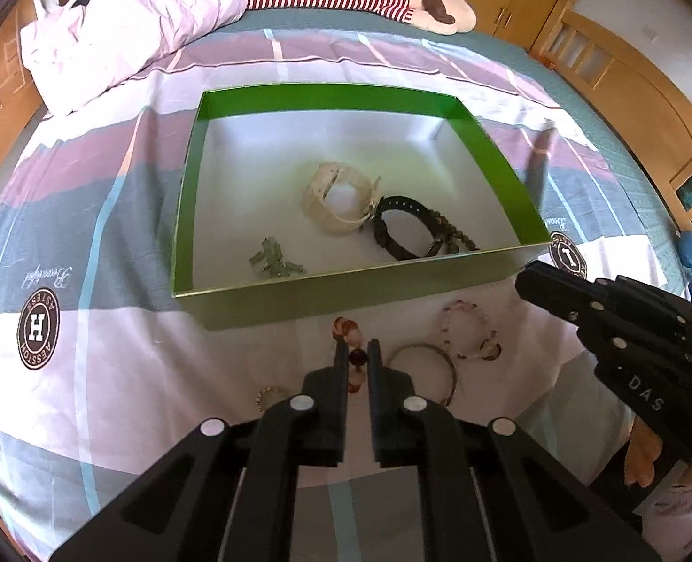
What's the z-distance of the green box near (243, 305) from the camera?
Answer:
16.1 cm
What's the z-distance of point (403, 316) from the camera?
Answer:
22.5 cm
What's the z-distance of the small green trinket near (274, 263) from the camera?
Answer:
22.0 cm
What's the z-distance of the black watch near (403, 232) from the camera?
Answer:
25.8 cm
